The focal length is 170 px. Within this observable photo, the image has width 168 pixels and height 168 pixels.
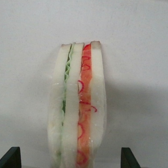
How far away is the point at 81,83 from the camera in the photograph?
0.166 m

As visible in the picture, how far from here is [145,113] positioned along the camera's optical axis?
0.219 m

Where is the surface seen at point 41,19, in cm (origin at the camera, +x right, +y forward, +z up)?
(-5.0, 20.4, 7.5)

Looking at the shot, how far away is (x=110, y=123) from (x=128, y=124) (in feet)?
0.076

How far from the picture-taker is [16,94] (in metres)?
0.223

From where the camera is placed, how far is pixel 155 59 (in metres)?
0.207

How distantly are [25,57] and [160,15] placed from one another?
164mm

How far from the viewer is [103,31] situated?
0.669 feet

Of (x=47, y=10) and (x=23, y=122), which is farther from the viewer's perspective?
(x=23, y=122)

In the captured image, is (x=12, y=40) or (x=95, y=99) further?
(x=12, y=40)

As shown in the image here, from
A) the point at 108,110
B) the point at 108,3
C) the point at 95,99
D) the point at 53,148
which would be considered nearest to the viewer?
the point at 53,148

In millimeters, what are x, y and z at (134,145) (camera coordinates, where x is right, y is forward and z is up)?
(69, 228, -84)

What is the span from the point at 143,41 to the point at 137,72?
37mm

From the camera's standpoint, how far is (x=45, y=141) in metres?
0.233

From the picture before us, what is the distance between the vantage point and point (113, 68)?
211 millimetres

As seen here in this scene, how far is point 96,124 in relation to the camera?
0.467 feet

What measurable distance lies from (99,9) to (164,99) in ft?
0.444
